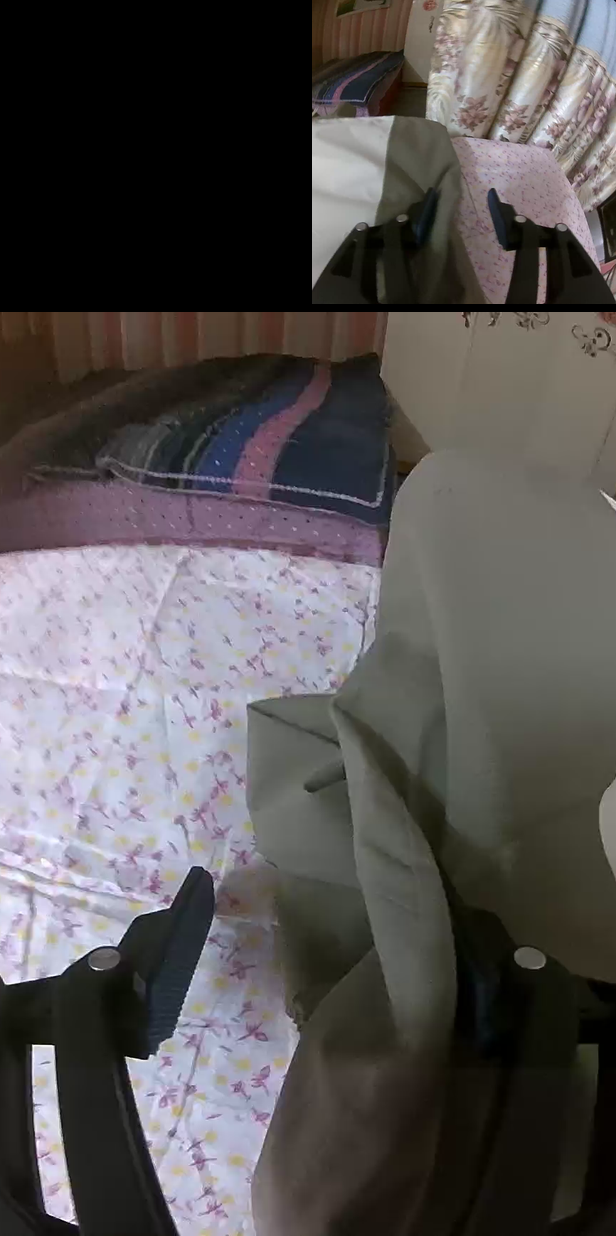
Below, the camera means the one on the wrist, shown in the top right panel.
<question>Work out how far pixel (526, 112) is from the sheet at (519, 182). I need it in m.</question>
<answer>roughly 0.119 metres</answer>
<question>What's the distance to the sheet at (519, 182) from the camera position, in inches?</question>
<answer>Around 7.7 inches.</answer>
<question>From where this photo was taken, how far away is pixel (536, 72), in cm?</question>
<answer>It's roughly 17.6 centimetres from the lens.</answer>
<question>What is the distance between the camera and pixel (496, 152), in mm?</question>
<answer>About 230 millimetres from the camera.</answer>
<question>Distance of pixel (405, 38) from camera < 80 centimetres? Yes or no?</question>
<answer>no</answer>
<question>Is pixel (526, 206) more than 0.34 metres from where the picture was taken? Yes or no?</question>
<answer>no</answer>
